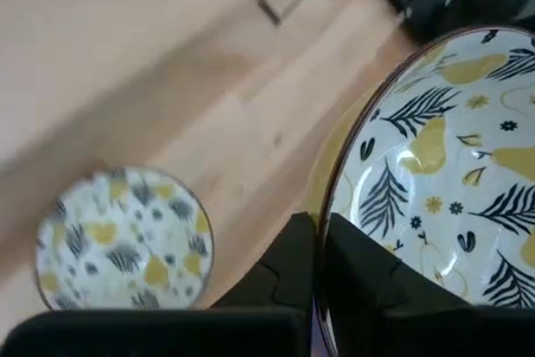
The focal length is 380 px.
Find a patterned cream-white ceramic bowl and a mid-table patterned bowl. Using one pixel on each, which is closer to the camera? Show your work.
Patterned cream-white ceramic bowl: pixel (124, 241), depth ≈ 31.9 cm
Mid-table patterned bowl: pixel (469, 178), depth ≈ 15.2 cm
Compare the depths: 15.2 < 31.9
Closer: mid-table patterned bowl
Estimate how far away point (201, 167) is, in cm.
37.7
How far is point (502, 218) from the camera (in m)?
0.152
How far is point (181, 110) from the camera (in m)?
0.381
